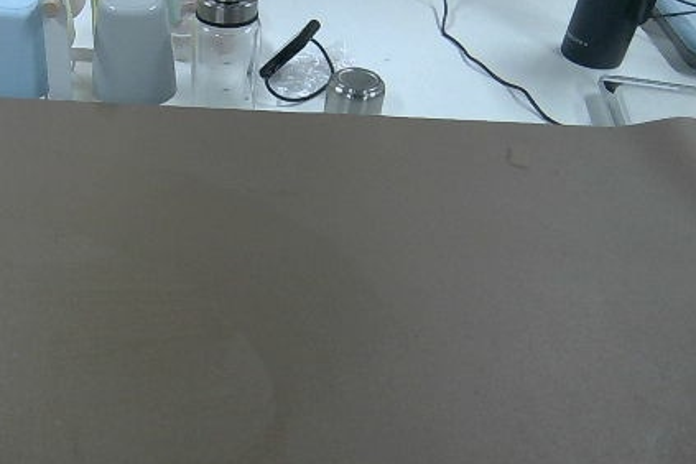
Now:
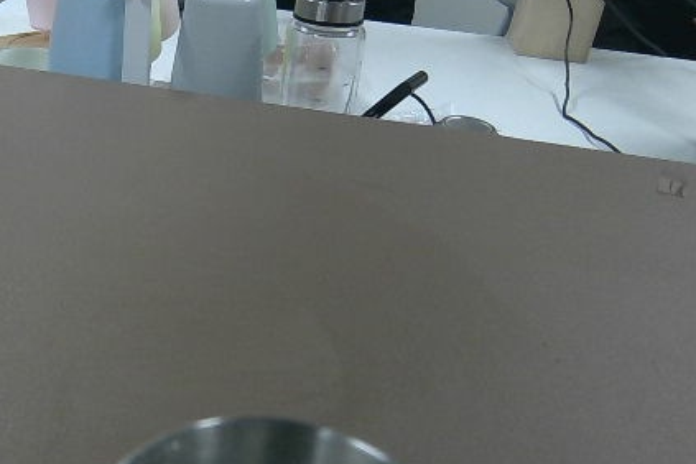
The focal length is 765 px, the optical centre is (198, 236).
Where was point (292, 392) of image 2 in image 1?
[238, 413]
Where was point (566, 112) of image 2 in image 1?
[445, 30]
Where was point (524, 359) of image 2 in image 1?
[401, 353]
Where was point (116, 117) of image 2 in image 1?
[55, 147]
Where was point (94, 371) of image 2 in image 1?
[93, 420]
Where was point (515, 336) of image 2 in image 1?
[395, 333]
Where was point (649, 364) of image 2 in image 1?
[489, 342]
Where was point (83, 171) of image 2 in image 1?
[40, 217]
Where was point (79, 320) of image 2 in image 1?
[71, 375]
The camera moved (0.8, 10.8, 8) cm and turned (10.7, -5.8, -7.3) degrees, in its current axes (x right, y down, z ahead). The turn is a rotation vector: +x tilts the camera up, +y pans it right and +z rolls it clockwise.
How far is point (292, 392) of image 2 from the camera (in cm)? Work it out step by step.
Same point in image 1: (238, 413)
Lens distortion: small
Corrected for the turn = (238, 413) rotated by (-10.7, 5.8, 7.3) degrees = (287, 584)
Shift in y = 584 - 392 = 192 px
Pixels from centre = 584 - 236 = 348 px
Depth = (focal length × move down - pixels from centre × move ahead) / shift = (765 × 10.8 - 348 × 8) / 192 = (8262 - 2784) / 192 = 5478 / 192 = 28.5 cm
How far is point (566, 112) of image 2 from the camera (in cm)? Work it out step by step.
Same point in image 1: (445, 30)
Lens distortion: small
Corrected for the turn = (445, 30) rotated by (-10.7, 5.8, 7.3) degrees = (541, 210)
Shift in y = 210 - 112 = 98 px
Pixels from centre = 210 - 236 = -26 px
Depth = (focal length × move down - pixels from centre × move ahead) / shift = (765 × 10.8 - (-26) × 8) / 98 = (8262 - (-208)) / 98 = 8470 / 98 = 86.4 cm
